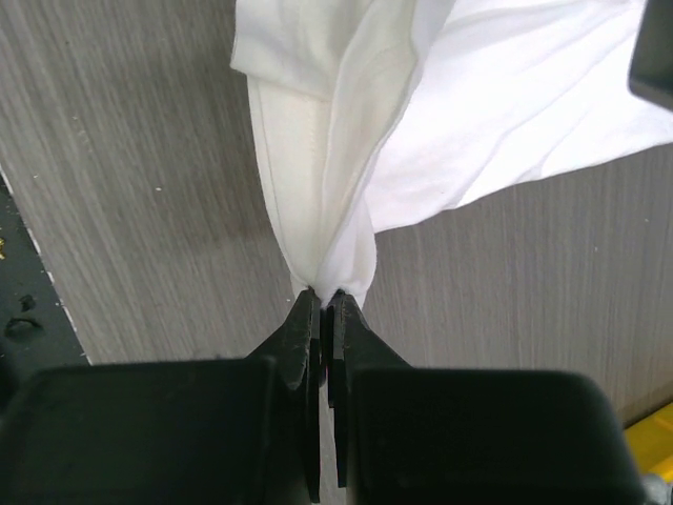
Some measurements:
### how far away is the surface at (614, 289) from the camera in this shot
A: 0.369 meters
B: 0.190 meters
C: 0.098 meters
A: 0.369 meters

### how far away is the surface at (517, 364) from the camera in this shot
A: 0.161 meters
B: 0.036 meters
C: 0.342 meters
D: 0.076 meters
C: 0.342 meters

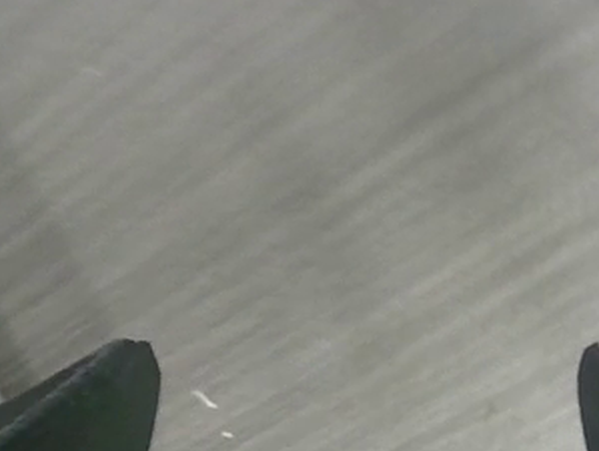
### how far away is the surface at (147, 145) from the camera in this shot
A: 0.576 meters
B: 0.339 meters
B: 0.339 meters

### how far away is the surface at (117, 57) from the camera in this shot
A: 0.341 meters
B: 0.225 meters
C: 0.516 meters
A: 0.341 meters

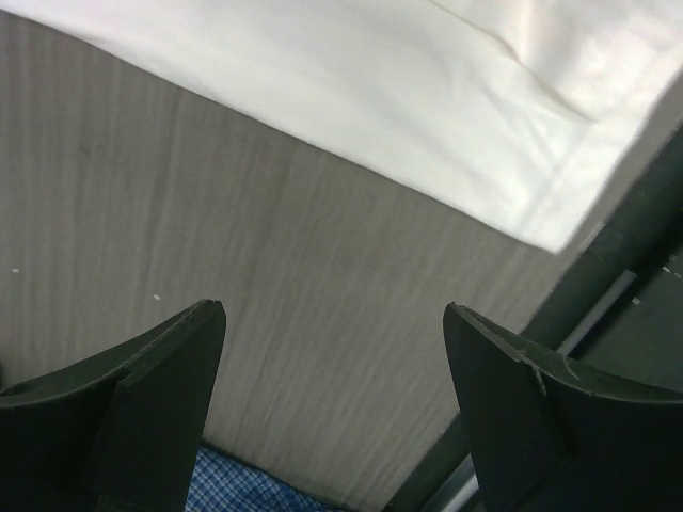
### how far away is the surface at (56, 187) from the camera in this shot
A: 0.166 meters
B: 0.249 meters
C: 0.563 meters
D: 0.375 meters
B: 0.249 meters

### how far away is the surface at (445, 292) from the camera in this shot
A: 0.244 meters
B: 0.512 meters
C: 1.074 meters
A: 0.244 meters

